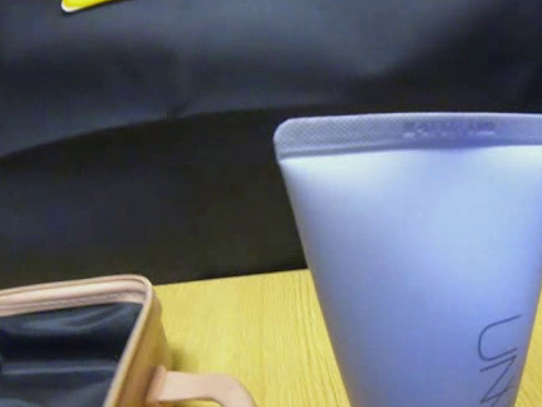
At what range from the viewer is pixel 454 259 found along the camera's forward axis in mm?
52

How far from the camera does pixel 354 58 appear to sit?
13.85 inches

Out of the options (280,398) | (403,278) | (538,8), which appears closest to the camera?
(403,278)

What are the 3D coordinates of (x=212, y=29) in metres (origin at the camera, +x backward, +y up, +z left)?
(-0.344, 0.183, 0.073)

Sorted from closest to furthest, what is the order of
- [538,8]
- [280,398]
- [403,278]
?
[403,278] < [280,398] < [538,8]

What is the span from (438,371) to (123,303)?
0.252 meters

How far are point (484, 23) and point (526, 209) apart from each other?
39.3 cm

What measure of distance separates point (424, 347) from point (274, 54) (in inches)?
13.66

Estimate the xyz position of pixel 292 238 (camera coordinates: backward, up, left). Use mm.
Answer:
(-408, -40, -23)

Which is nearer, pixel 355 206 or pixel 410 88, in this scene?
pixel 355 206

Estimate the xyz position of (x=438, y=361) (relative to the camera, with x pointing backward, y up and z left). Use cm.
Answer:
(-5.8, -3.0, -2.7)

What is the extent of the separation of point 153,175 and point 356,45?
23.0 centimetres

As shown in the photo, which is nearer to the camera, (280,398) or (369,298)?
(369,298)

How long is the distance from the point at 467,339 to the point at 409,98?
0.349 metres

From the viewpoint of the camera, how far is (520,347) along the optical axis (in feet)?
0.193

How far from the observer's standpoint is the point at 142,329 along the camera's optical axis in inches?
8.24

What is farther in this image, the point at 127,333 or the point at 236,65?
the point at 236,65

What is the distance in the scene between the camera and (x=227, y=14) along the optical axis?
34.0cm

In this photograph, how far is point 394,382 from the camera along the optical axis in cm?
6.3

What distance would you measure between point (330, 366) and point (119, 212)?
269 mm

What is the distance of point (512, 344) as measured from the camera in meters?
0.057

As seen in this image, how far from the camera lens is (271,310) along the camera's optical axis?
13.59 inches

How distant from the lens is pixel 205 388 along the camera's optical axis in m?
0.176
